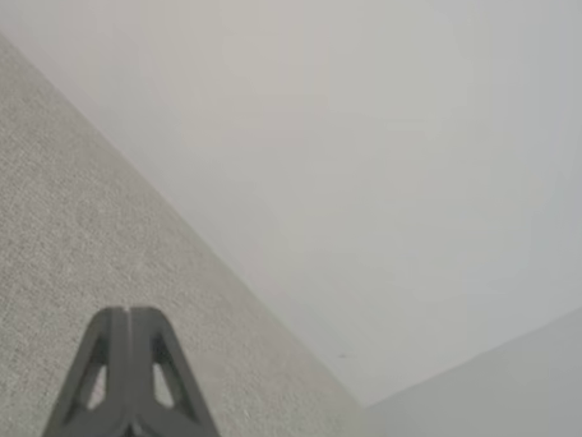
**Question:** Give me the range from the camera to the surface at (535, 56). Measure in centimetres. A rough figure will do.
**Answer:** 63 centimetres

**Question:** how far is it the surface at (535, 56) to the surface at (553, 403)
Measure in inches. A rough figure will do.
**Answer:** 18 inches

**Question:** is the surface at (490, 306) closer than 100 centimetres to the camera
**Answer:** Yes

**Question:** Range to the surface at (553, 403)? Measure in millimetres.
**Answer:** 860 millimetres

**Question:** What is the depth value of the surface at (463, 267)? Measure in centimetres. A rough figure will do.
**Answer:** 76 centimetres

